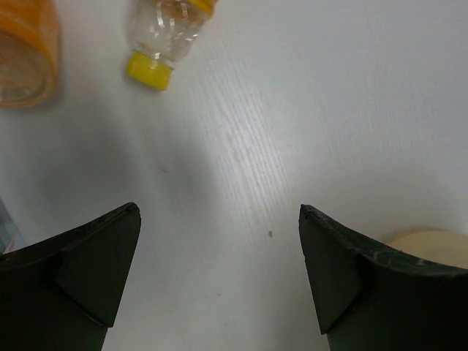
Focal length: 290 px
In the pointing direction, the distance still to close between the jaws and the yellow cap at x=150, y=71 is 10.9 centimetres.
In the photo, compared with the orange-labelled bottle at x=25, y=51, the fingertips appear lower.
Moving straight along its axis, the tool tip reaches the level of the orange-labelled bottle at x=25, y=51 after 7.5 centimetres.
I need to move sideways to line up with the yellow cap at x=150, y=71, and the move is 5.2 centimetres to the left.
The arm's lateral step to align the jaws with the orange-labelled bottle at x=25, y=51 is 11.1 centimetres to the left.
